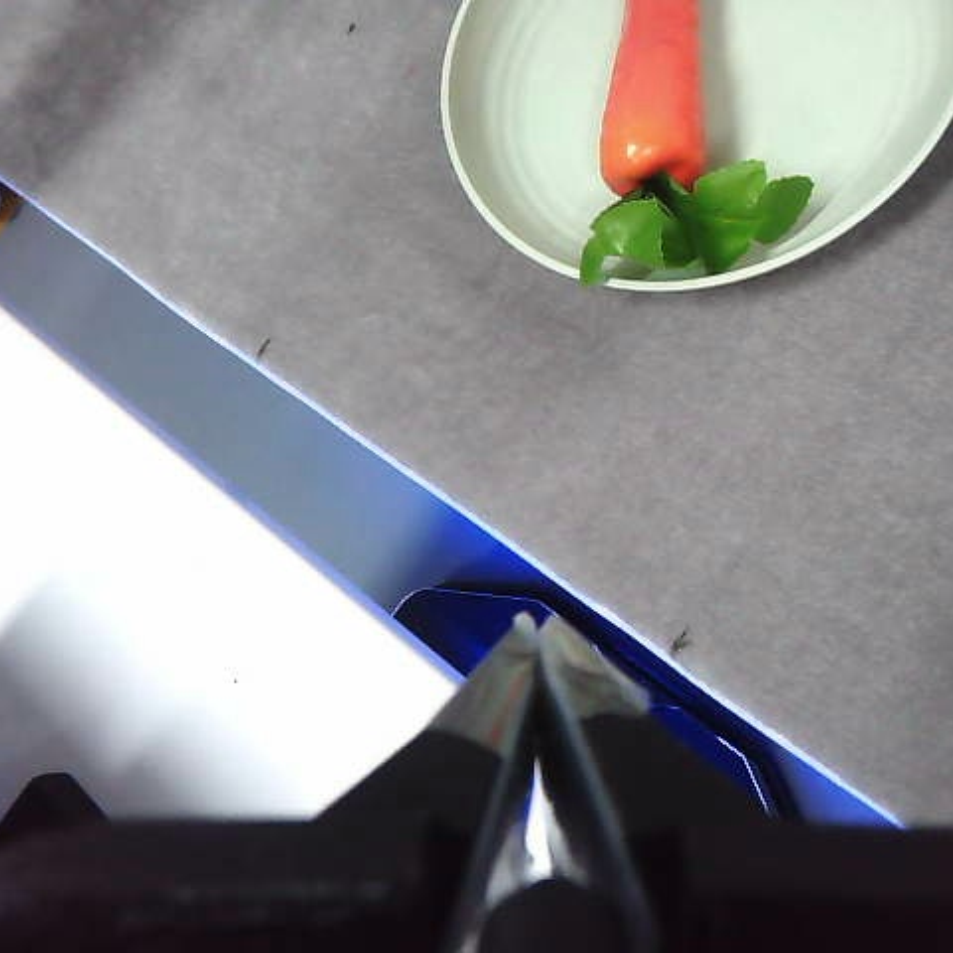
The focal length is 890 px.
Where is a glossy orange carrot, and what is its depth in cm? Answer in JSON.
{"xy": [654, 124], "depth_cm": 31.5}
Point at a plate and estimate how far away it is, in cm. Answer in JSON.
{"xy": [838, 90], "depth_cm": 33.7}
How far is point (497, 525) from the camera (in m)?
0.340
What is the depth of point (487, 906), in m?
0.085
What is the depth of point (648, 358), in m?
0.339
